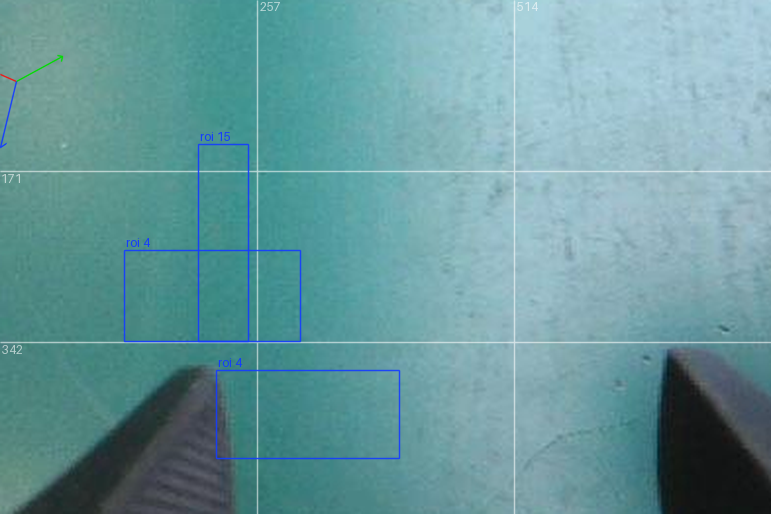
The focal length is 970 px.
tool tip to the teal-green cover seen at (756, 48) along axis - 0.272 metres
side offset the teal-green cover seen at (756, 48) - 0.128 metres to the right
